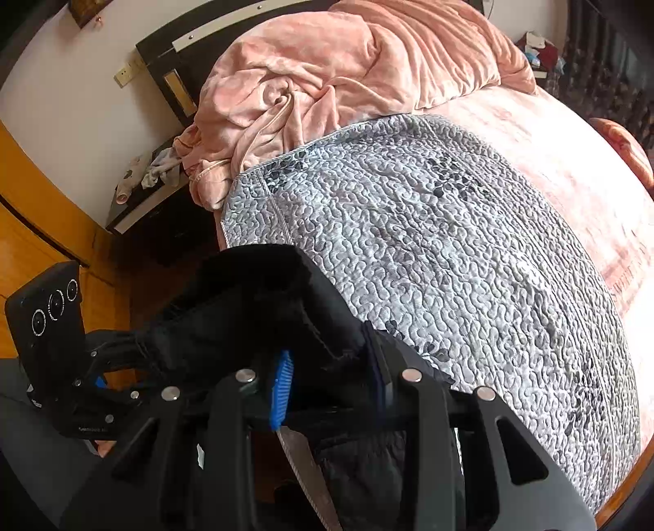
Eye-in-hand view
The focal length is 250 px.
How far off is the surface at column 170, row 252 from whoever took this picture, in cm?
116.9 cm.

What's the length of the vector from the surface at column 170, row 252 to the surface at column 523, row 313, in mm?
About 1471 mm apart.

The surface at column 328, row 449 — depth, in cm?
It's about 30.9 cm away.

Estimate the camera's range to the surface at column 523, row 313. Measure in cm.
36.3 cm.

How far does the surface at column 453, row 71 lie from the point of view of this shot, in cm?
Close to 59.7 cm.

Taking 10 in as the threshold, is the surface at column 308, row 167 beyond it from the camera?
Yes.

